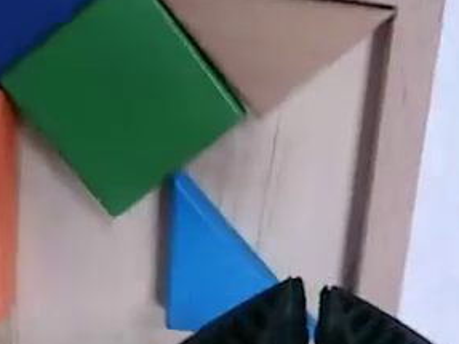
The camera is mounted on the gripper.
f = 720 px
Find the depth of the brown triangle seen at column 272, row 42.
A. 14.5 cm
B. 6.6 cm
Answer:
A.
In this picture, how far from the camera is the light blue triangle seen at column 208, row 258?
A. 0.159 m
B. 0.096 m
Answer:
A.
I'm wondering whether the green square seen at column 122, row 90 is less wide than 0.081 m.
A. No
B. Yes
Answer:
B.
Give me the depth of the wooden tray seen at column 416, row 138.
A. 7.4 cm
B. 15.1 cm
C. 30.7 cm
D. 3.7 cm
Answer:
B.
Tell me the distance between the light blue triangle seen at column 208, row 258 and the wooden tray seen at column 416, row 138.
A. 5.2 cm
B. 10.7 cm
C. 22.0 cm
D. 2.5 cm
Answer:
A.
